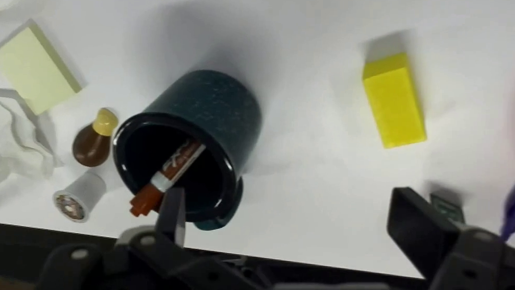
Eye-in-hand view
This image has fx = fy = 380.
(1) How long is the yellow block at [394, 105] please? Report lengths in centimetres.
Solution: approximately 6.4 centimetres
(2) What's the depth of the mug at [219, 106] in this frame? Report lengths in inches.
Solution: approximately 11.4 inches
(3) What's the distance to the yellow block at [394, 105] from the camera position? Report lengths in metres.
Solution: approximately 0.266 metres
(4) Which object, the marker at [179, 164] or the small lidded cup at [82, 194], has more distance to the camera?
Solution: the small lidded cup
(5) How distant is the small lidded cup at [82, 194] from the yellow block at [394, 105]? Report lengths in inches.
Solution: approximately 13.4 inches
